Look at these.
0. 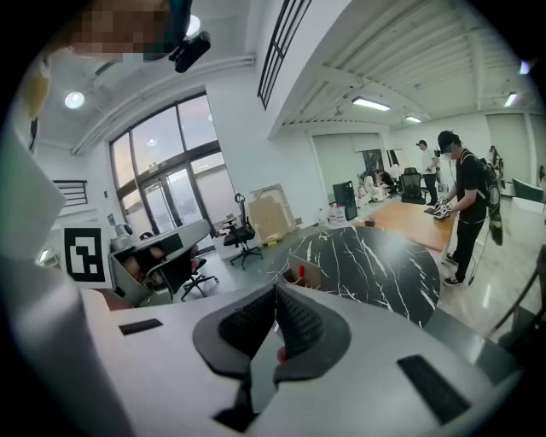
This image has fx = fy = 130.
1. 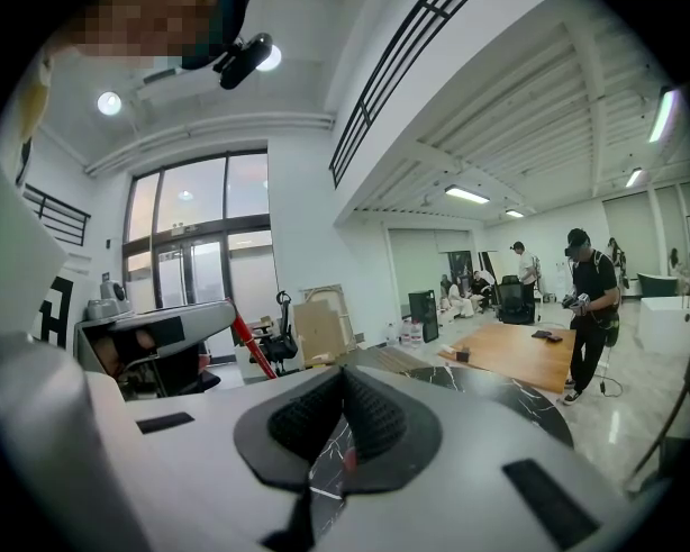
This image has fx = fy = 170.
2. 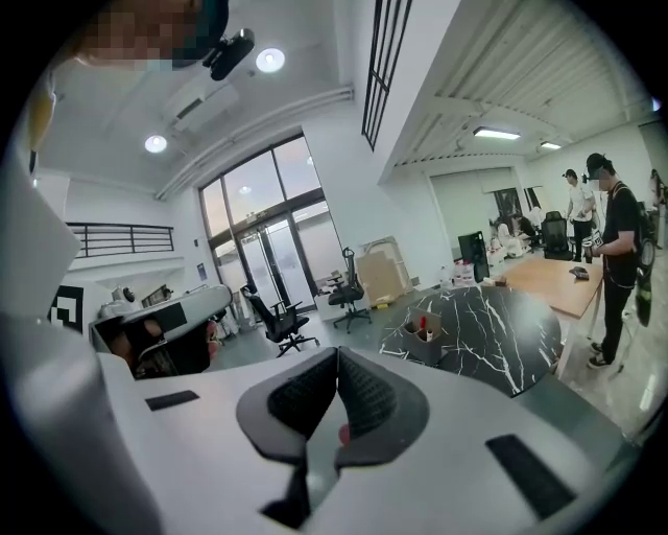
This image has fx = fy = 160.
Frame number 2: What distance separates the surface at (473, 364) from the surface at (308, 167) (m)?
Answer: 4.39 m.
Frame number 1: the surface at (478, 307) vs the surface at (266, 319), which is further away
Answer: The surface at (478, 307).
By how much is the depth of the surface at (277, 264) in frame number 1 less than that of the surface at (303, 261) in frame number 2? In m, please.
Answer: 0.76 m.
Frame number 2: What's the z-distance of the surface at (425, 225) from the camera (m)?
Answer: 3.27 m.
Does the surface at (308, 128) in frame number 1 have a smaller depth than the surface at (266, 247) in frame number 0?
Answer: No.
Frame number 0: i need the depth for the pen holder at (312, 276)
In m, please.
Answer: 0.40 m.
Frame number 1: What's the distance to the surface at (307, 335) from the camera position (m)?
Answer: 2.79 m.
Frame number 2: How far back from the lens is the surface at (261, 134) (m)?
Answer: 3.11 m.
